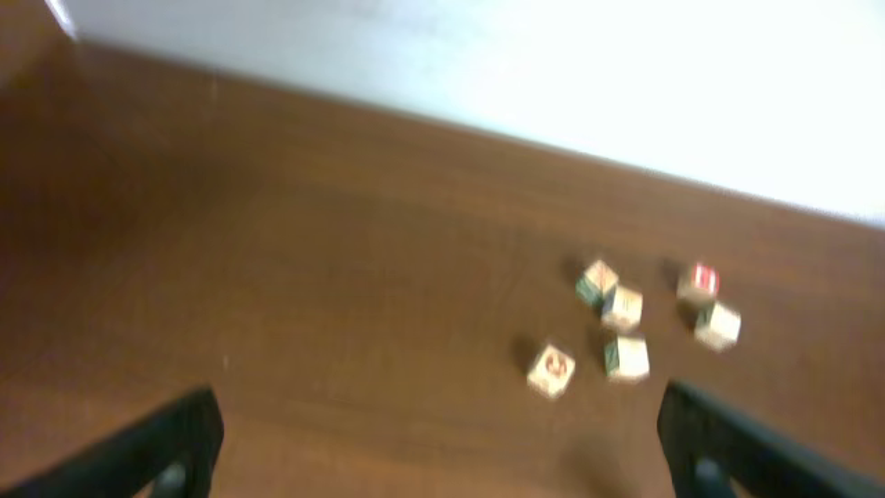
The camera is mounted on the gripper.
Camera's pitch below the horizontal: 56°
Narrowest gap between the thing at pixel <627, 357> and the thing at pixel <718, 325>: 8.1 cm
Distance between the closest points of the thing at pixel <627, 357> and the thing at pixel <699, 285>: 9.3 cm
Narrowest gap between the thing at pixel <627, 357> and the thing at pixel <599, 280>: 4.2 cm
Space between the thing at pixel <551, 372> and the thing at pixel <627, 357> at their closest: 4.9 cm
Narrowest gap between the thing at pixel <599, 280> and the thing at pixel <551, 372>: 8.8 cm
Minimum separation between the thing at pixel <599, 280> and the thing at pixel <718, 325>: 10.5 cm
